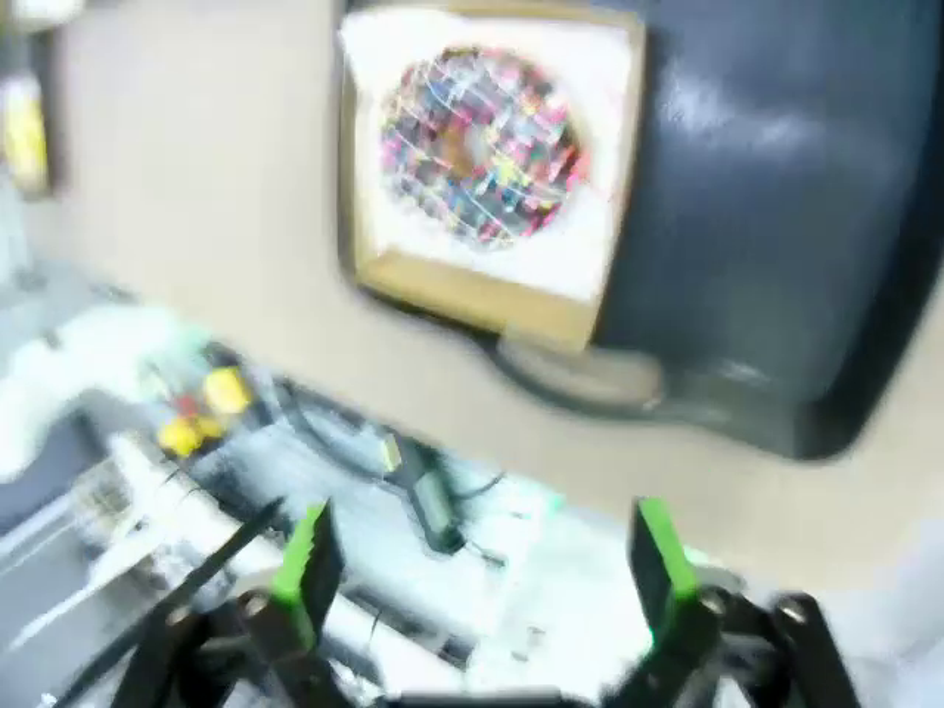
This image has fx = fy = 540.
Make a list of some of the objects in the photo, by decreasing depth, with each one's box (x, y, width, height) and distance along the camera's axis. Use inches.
yellow plastic object: [158, 416, 66, 41], 30.7 in
yellow plastic object: [204, 366, 48, 50], 27.5 in
cardboard box: [339, 0, 307, 351], 10.0 in
black tray: [469, 0, 475, 459], 8.1 in
sprinkled chocolate donut: [382, 49, 204, 200], 7.9 in

